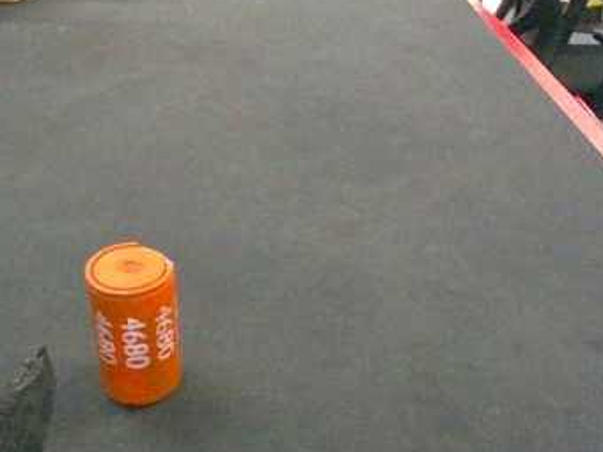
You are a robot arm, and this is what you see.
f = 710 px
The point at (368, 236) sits 57.1 centimetres from the camera.
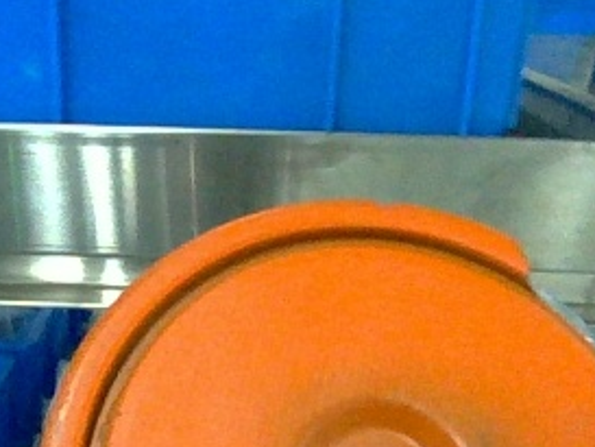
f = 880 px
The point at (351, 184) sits 44.1 centimetres from the camera.
